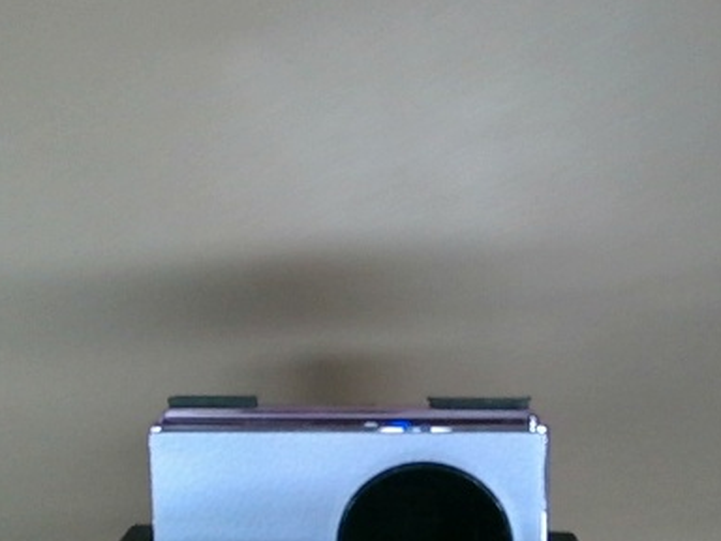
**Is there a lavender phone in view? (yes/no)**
yes

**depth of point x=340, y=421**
Its depth is about 14.4 cm.

